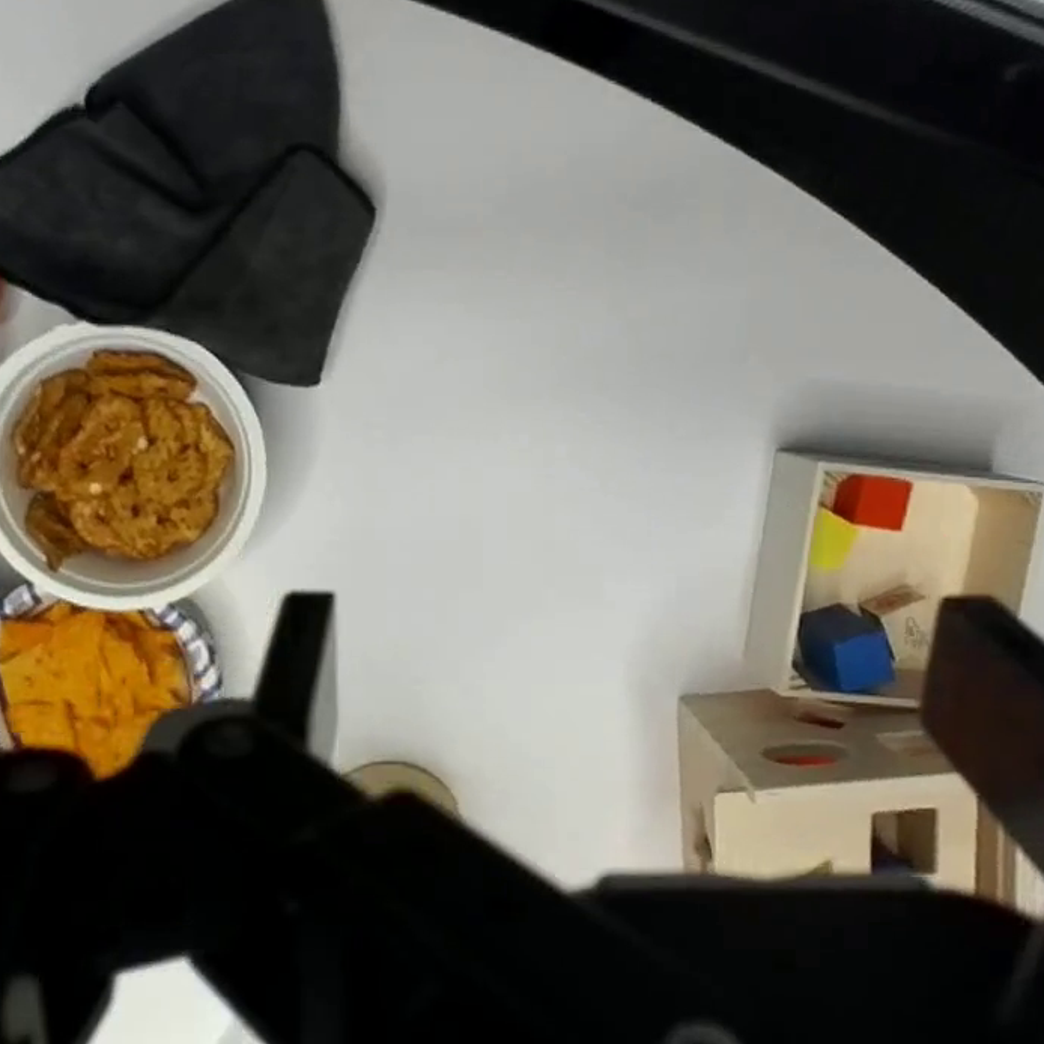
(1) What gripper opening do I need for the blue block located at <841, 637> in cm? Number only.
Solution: 4.9
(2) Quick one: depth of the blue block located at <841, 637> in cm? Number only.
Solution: 62.9
